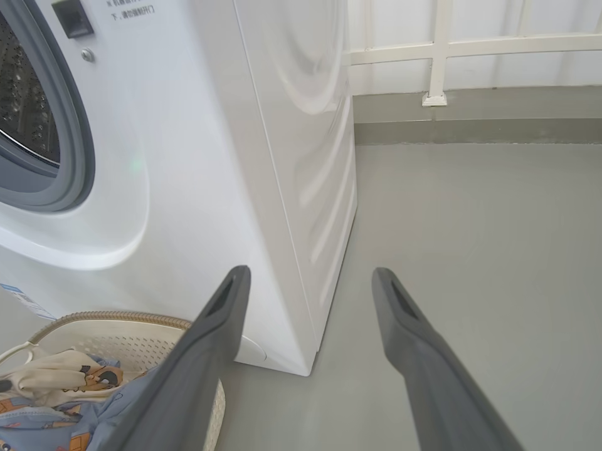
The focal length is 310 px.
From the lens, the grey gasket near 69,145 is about 27 cm away.
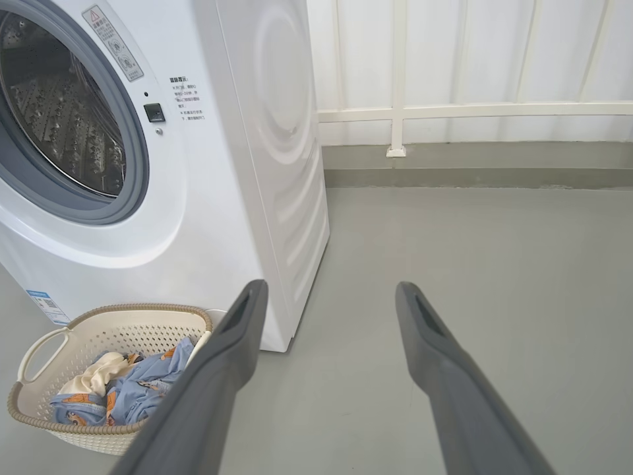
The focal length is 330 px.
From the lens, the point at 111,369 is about 54 cm away.
